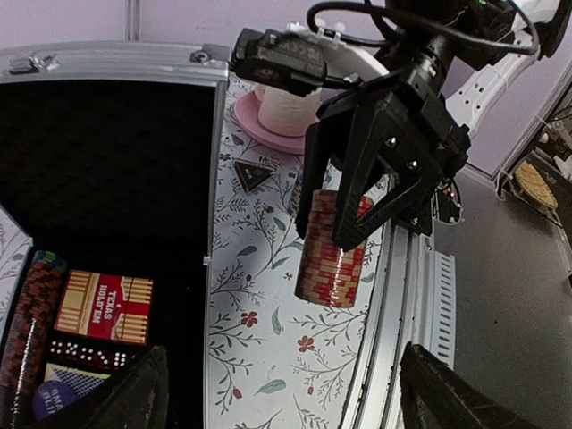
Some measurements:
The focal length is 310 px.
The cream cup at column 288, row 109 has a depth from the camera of 0.474 m.
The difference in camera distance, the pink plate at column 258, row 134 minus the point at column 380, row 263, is 0.107 m.
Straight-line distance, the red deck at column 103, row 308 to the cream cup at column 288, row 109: 0.388 m.
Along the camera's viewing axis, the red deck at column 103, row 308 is 0.236 m out.
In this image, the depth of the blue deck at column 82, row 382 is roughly 0.187 m.
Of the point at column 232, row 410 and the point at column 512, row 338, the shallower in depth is the point at column 232, row 410.
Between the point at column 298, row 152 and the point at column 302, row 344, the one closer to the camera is the point at column 302, row 344.
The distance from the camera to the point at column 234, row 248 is 0.346 m.
